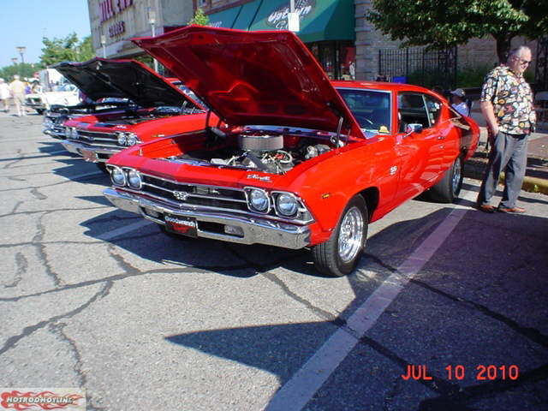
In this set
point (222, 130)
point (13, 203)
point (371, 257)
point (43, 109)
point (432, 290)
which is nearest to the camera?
point (432, 290)

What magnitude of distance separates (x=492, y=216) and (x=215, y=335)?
4021 mm

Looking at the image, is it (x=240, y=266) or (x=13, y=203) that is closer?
(x=240, y=266)

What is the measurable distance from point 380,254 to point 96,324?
2601 mm

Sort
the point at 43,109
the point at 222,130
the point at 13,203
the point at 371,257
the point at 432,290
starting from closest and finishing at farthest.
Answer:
1. the point at 432,290
2. the point at 371,257
3. the point at 222,130
4. the point at 13,203
5. the point at 43,109

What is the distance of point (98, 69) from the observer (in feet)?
24.4

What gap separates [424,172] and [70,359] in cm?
386

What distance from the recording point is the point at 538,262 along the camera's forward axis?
436 cm

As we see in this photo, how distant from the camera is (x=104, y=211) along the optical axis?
243 inches

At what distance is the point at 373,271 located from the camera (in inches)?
166

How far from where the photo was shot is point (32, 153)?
11.5m

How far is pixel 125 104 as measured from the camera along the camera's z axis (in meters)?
9.91

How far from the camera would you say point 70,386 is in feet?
8.87

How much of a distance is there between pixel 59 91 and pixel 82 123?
19.1 metres

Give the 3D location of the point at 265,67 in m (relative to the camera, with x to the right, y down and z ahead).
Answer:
(-0.07, -1.14, 3.94)

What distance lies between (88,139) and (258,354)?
18.9 ft

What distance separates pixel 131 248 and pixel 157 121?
3189mm

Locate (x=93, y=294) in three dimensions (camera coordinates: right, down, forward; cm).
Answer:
(-144, 72, 382)

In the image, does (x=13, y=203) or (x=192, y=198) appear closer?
(x=192, y=198)

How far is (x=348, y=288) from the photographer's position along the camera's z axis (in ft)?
12.7

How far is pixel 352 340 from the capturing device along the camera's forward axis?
3.11m

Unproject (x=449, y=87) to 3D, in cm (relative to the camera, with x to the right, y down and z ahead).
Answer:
(538, -360, 1459)
